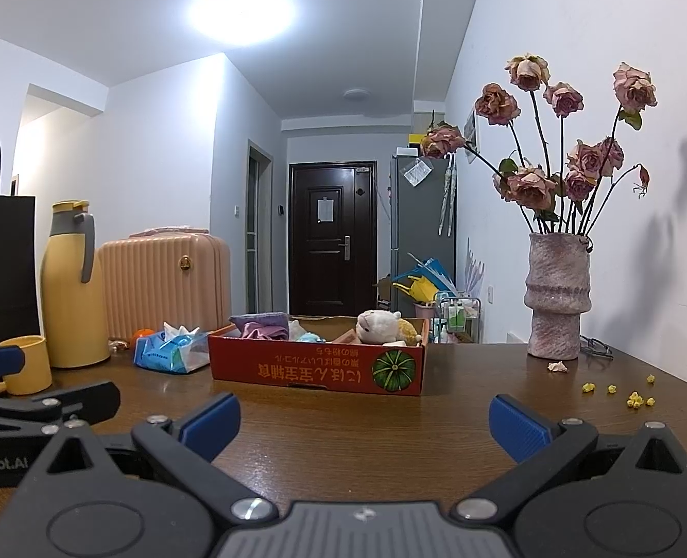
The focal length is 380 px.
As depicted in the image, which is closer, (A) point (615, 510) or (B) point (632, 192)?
(A) point (615, 510)

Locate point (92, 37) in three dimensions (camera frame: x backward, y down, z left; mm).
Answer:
(-2088, -1954, 2012)

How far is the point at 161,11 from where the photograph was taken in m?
2.022

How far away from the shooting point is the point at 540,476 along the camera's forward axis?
0.059 meters

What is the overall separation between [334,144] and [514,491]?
5139 mm

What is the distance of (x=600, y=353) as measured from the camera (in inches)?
24.66

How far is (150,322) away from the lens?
2.395 ft

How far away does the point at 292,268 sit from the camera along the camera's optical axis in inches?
200.22

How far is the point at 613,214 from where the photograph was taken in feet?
2.372

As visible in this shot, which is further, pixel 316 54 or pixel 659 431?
pixel 316 54

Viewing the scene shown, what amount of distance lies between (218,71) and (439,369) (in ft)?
10.458

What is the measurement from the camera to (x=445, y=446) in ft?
1.160

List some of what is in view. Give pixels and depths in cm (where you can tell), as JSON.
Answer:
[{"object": "shallow red cardboard box", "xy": [314, 365], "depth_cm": 52.0}, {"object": "blue tissue pack", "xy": [170, 350], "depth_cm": 59.1}, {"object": "white plush sheep", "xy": [378, 327], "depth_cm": 55.3}, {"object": "yellow mug", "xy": [30, 367]}]

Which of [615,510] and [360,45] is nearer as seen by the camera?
[615,510]

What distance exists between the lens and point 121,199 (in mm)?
2963

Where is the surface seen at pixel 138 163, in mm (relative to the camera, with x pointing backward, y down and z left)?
(-2932, -1036, 1812)

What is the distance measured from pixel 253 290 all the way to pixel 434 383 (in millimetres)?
3763

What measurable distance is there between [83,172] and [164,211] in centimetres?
115.7
